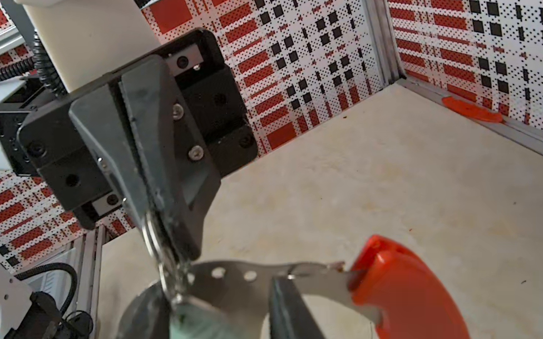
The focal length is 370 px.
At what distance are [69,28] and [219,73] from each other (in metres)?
0.072

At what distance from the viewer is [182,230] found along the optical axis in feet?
0.370

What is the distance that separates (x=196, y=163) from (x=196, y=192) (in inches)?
0.60

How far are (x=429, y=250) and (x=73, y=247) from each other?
2.231 ft

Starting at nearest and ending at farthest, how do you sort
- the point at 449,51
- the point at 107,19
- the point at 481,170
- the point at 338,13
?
the point at 107,19, the point at 481,170, the point at 449,51, the point at 338,13

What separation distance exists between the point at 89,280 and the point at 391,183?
0.561 meters

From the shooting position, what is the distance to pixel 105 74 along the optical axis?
164 millimetres

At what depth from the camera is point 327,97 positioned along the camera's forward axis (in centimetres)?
88.7

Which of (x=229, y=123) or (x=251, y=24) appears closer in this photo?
(x=229, y=123)

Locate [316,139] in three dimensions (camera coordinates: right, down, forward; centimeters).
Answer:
(8.9, -6.1, 79.1)

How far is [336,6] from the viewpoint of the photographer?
0.789m

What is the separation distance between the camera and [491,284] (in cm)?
49.1

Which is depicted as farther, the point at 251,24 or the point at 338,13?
the point at 338,13

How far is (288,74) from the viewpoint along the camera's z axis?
823 millimetres

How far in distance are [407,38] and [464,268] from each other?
1.549 feet

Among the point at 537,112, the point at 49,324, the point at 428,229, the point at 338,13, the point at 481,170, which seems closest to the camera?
the point at 49,324

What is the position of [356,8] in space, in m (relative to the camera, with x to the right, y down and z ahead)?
(0.183, -0.331, 0.806)

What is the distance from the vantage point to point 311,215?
651mm

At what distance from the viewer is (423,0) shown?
0.704 m

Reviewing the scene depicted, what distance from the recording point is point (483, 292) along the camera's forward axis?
48.9cm

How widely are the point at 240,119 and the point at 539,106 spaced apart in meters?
0.621

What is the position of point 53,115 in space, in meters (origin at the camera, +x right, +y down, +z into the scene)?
(-0.093, -0.021, 0.148)

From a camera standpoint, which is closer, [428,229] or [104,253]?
[428,229]
